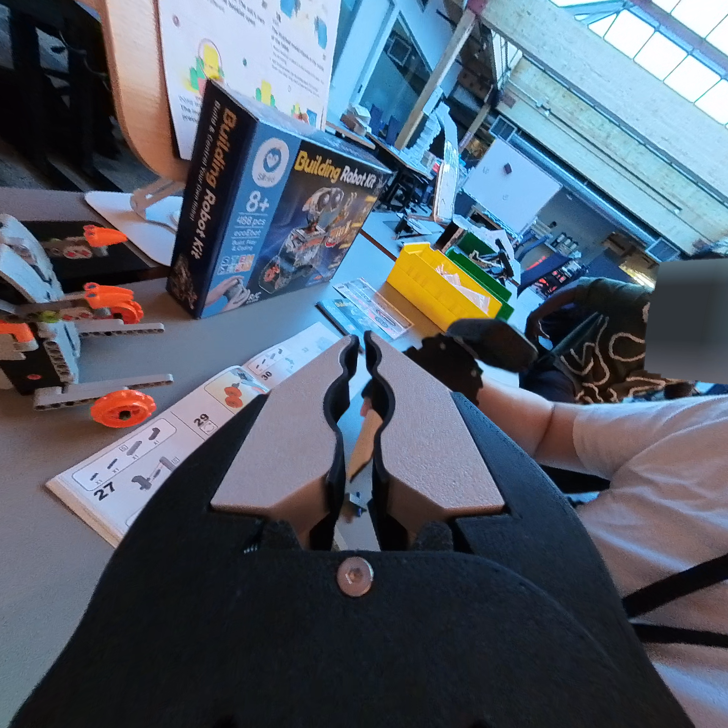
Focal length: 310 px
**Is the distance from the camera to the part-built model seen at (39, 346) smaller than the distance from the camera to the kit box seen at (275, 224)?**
yes

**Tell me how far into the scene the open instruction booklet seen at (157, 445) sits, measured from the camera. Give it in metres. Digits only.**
0.254

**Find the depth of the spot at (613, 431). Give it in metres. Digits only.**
0.414

